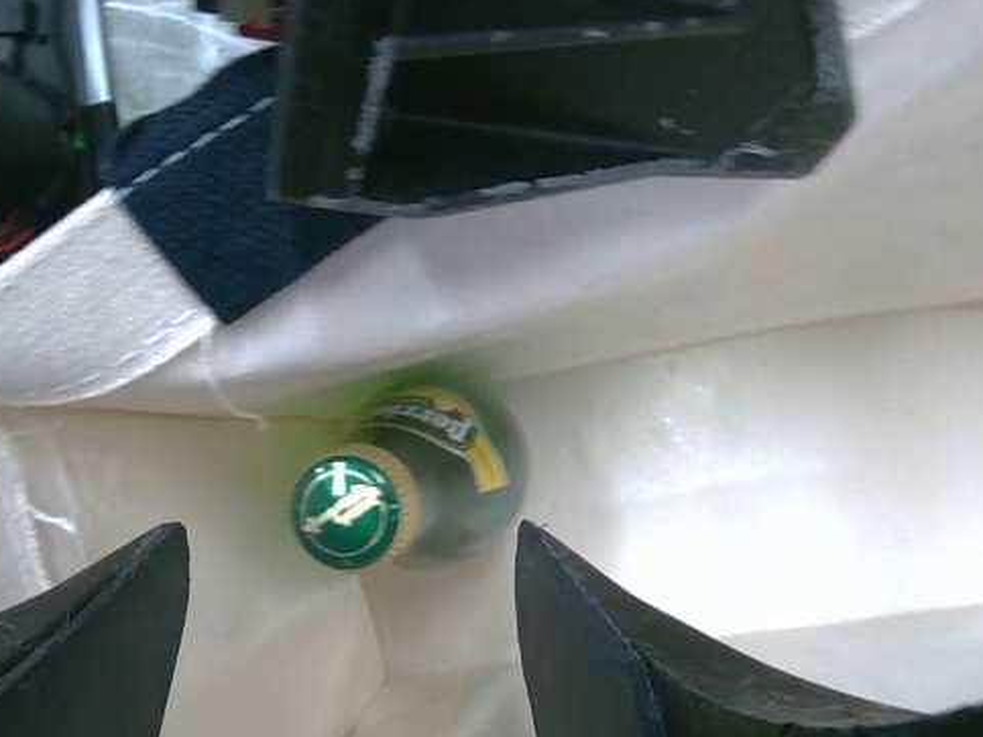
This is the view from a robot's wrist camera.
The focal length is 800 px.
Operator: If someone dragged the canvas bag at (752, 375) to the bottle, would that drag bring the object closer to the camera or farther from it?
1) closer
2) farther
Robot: 1
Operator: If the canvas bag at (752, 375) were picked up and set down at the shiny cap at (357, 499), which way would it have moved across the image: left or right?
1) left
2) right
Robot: 1
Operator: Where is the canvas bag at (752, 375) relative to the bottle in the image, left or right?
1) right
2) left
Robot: 1
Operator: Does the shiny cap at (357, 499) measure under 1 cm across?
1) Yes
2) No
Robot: 2
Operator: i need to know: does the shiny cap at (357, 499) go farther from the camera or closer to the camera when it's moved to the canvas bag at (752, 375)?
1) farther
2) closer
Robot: 1
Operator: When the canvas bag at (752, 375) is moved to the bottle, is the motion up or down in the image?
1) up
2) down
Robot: 2
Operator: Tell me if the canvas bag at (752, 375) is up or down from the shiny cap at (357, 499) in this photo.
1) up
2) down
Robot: 1
